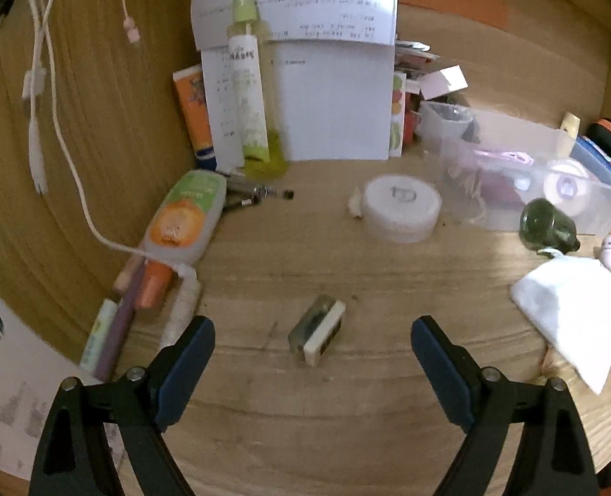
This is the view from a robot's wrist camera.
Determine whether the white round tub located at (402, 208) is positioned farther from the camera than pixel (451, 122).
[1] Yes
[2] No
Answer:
[2] No
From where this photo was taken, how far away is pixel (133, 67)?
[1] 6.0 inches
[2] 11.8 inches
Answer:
[1] 6.0 inches
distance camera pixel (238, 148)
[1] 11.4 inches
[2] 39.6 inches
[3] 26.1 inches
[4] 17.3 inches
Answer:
[1] 11.4 inches
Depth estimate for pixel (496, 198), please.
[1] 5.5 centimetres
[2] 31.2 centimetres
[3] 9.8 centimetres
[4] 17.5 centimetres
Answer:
[4] 17.5 centimetres
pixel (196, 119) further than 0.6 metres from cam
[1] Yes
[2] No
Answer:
[2] No
